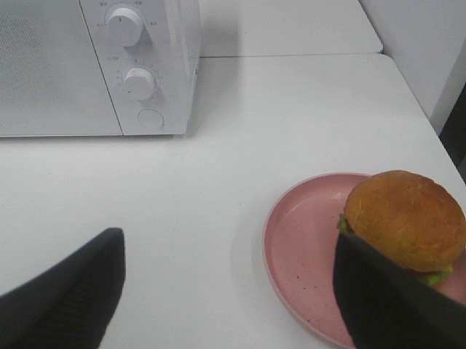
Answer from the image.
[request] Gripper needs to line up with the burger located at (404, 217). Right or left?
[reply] right
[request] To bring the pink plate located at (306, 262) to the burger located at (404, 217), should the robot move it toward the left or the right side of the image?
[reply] right
